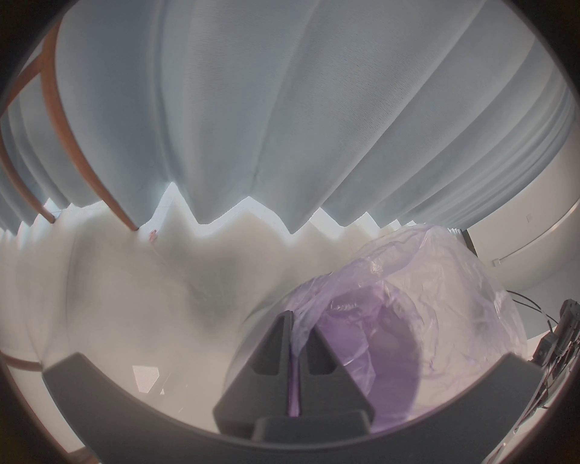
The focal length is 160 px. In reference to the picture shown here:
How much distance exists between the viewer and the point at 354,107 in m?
0.152

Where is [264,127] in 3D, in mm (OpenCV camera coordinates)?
(-42, -178, 232)

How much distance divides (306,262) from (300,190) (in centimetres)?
19.9

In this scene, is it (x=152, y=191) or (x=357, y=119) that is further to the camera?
(x=152, y=191)

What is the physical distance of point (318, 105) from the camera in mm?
173

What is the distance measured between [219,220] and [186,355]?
0.307 metres

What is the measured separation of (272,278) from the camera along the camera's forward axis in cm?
35.5

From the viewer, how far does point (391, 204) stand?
1.491ft

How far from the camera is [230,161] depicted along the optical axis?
23.4 cm

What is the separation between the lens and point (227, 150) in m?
0.210

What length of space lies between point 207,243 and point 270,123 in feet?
0.919

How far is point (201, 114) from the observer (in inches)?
5.12

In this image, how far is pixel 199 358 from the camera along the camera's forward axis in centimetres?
22.3

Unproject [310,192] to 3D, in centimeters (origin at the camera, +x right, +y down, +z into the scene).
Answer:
(3.9, -7.4, 28.3)

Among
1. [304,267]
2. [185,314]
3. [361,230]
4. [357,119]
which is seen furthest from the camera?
[361,230]

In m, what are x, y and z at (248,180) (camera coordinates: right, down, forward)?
(-0.090, -0.115, 0.334)

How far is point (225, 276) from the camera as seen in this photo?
0.318 metres

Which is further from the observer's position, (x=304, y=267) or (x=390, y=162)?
(x=304, y=267)

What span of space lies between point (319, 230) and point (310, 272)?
0.135 meters

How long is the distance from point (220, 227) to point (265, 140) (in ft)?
0.730

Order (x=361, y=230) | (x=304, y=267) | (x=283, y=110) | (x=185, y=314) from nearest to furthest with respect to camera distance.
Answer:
(x=283, y=110), (x=185, y=314), (x=304, y=267), (x=361, y=230)

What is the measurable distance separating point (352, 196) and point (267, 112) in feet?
0.890

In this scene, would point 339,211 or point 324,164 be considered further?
point 339,211
